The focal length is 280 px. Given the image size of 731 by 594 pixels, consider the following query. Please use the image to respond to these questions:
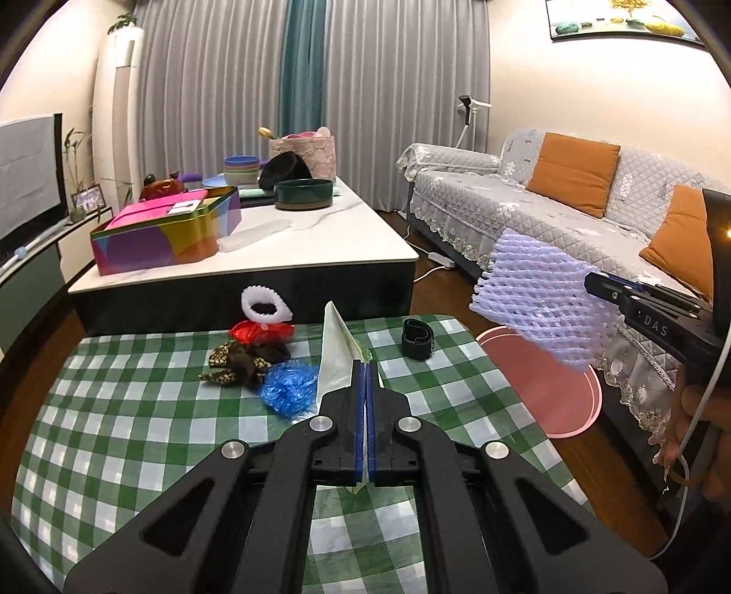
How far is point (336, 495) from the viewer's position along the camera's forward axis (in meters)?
0.199

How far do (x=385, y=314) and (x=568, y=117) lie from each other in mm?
1789

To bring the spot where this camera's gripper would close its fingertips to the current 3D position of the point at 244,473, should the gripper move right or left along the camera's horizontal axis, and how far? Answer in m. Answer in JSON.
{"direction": "left", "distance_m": 0.032}

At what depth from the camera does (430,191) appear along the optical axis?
1.446m

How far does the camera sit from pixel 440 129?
199.5 centimetres

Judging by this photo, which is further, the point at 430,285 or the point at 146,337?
the point at 430,285

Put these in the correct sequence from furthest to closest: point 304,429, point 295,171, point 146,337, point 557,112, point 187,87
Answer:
point 187,87 > point 557,112 > point 295,171 > point 146,337 > point 304,429

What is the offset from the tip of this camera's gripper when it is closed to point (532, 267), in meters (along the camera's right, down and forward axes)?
(0.152, -0.062, 0.093)

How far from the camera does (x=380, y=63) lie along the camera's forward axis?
63.77 inches

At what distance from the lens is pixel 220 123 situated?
159.4 cm

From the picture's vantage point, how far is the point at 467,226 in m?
1.119

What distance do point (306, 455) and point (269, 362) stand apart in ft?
0.841

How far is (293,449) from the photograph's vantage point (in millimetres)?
66

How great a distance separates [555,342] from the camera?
0.202m

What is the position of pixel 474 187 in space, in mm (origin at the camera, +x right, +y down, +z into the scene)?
(493, -502, 1144)

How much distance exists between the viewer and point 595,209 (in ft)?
3.027

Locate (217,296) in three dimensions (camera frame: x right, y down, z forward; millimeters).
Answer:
(-203, -2, 348)

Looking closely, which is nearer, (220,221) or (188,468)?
(188,468)

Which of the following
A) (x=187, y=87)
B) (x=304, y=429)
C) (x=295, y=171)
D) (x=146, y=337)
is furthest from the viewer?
(x=187, y=87)

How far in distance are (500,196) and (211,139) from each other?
6.509 feet

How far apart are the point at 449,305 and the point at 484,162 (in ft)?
4.114

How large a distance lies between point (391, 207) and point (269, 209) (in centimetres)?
179.9

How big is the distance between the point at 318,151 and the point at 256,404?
76.9 centimetres

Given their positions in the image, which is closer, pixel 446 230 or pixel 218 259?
pixel 218 259

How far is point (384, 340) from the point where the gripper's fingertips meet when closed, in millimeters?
261

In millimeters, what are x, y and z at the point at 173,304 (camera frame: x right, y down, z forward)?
(-277, 9, 337)

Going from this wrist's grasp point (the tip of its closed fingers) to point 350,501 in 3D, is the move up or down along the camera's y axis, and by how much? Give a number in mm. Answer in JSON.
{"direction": "down", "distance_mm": 139}
